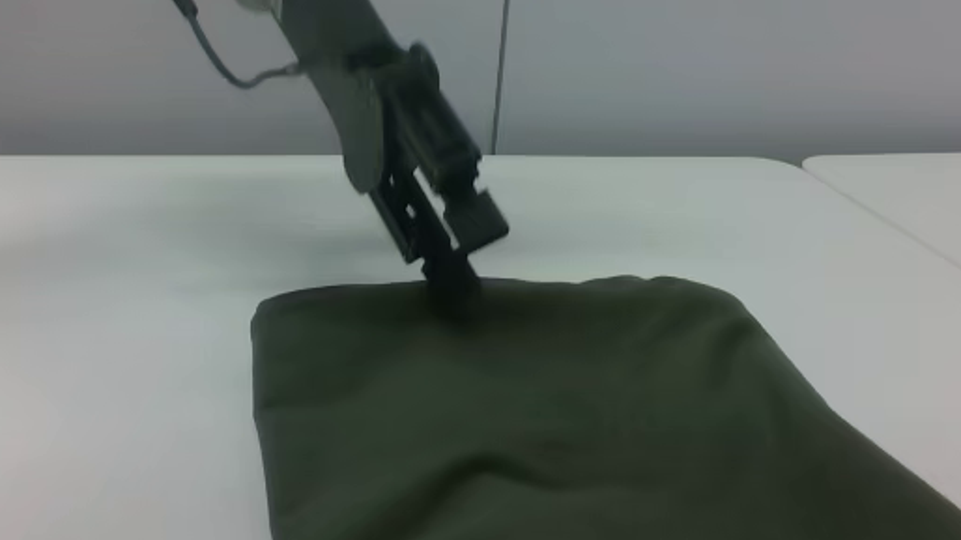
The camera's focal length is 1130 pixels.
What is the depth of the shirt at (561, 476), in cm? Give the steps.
Real size ≈ 23.8 cm
Opposite edges: (264, 476), (915, 476)
Apparent size = 915 - 264 = 651 px
Distance from the camera = focal length * real size / apparent size = 1130 * 23.8 / 651 = 41.3 cm
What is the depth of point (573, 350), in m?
0.511
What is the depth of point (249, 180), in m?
0.715
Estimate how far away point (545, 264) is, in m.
0.616
